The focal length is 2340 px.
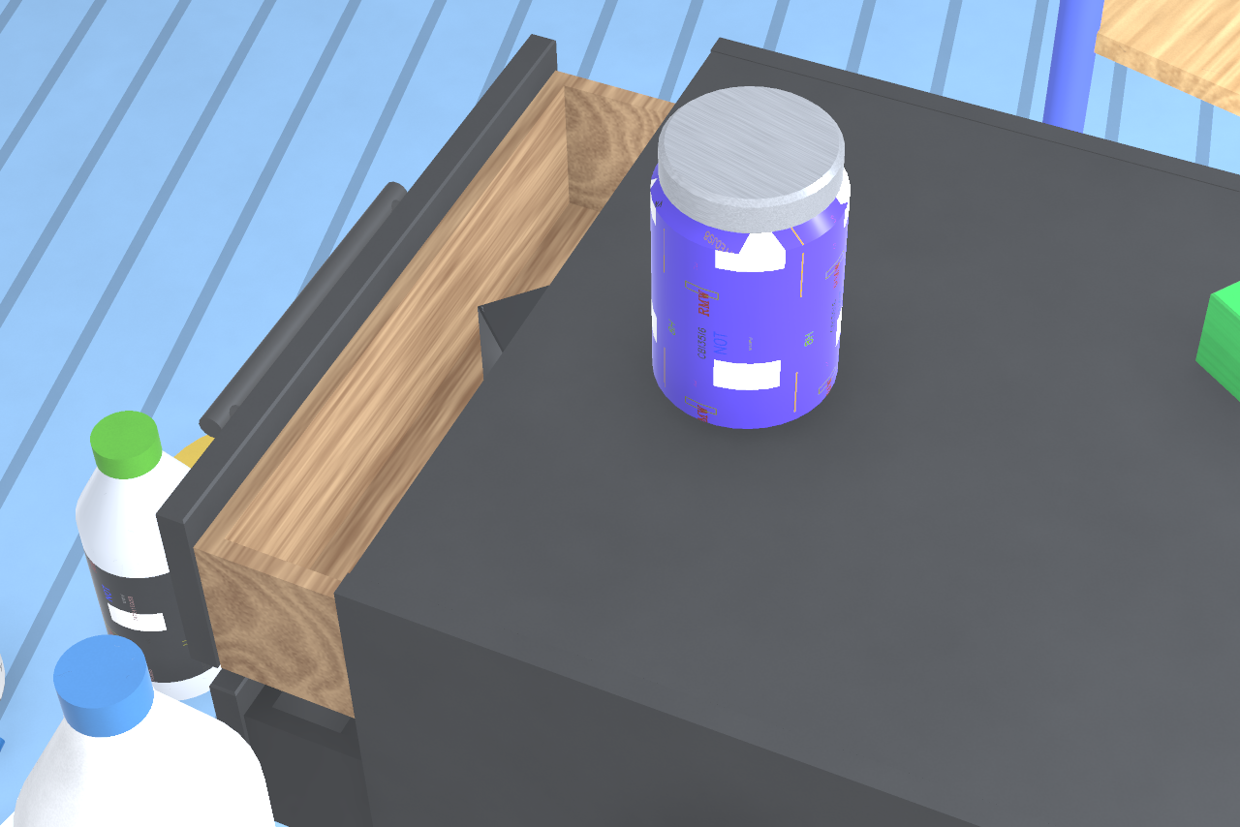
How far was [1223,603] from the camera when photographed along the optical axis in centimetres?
78.0

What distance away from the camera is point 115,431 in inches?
41.20

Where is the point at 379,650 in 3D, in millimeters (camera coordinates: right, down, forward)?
(-82, 81, 802)

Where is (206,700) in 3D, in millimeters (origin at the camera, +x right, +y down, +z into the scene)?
(-201, 140, 1138)

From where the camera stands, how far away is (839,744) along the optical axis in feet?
2.440

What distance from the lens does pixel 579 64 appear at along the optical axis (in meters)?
1.475

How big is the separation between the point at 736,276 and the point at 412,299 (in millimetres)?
200

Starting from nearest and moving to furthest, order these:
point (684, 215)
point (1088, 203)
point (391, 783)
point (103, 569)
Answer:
point (684, 215) < point (391, 783) < point (1088, 203) < point (103, 569)

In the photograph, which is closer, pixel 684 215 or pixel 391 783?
pixel 684 215

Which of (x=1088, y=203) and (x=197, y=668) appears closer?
(x=1088, y=203)

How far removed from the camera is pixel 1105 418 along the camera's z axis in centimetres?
83.9

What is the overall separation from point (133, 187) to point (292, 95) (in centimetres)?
12.2

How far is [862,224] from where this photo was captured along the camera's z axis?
91.3cm

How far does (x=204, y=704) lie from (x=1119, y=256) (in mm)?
502

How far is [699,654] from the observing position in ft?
2.525

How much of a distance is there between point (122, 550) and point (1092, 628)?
1.560ft

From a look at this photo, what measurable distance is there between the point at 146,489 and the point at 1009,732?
0.460 m

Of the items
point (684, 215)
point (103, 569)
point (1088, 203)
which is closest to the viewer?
point (684, 215)

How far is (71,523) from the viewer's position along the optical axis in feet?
3.997

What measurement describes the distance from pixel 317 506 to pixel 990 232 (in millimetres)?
282

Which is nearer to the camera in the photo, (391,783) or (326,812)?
(391,783)

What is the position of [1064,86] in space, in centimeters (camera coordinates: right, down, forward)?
(19.6, -14.5, 103.6)

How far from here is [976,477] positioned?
82.1 centimetres
